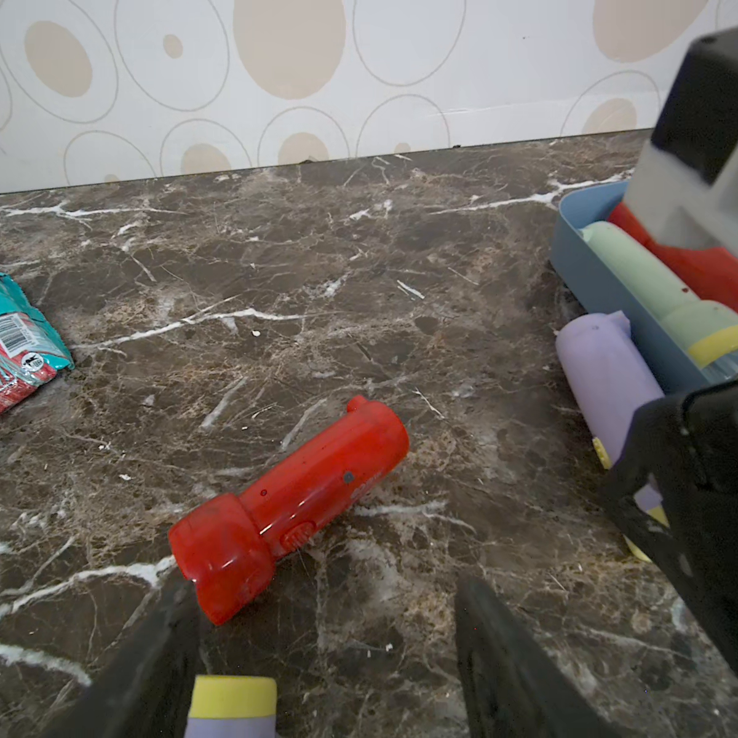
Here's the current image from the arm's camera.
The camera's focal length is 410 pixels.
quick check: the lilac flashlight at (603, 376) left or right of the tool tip The answer is right.
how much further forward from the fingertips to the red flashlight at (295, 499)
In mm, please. Looks like 81 millimetres.
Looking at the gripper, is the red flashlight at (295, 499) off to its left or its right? Going by the photo, left.
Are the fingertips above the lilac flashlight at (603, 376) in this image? No.
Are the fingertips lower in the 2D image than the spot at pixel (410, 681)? No.
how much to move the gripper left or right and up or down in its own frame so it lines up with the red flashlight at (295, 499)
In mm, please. The gripper should go 14 millimetres to the left and 48 millimetres down.
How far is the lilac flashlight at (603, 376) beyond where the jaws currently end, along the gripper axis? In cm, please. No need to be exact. That'd be 13 centimetres.
